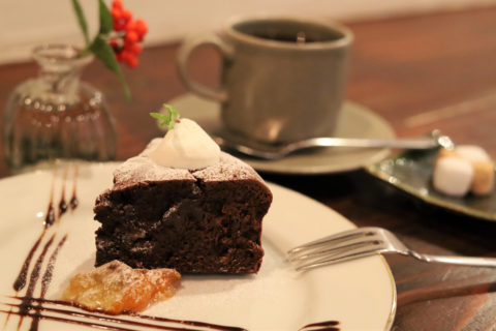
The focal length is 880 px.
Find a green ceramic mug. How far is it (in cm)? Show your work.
Location: (277, 77)
Opposite edges: (180, 70), (345, 79)
Size in the image = sqrt((345 - 180)^2 + (79 - 70)^2) = 165 px
Physical size: about 9.0 cm
Depth = focal length * physical size / size in the image = 880 * 9.0 / 165 = 48.0 cm
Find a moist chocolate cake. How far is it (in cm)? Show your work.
Location: (183, 216)
Opposite edges: (96, 218), (266, 212)
Size in the image = sqrt((266 - 96)^2 + (218 - 212)^2) = 170 px
Physical size: about 7.5 cm
Depth = focal length * physical size / size in the image = 880 * 7.5 / 170 = 38.8 cm
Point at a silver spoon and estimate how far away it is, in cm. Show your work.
Location: (323, 141)
Opposite edges: (220, 145), (452, 143)
Size in the image = sqrt((452 - 220)^2 + (145 - 143)^2) = 232 px
Physical size: about 12.8 cm
Depth = focal length * physical size / size in the image = 880 * 12.8 / 232 = 48.6 cm
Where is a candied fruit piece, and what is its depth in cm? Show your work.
Location: (121, 288)
Opposite edges: (64, 292), (178, 283)
Size in the image = sqrt((178 - 64)^2 + (292 - 283)^2) = 114 px
Physical size: about 4.8 cm
Depth = focal length * physical size / size in the image = 880 * 4.8 / 114 = 37.1 cm
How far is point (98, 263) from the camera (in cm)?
38.5
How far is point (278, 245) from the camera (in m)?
0.403
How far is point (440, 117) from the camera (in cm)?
59.0
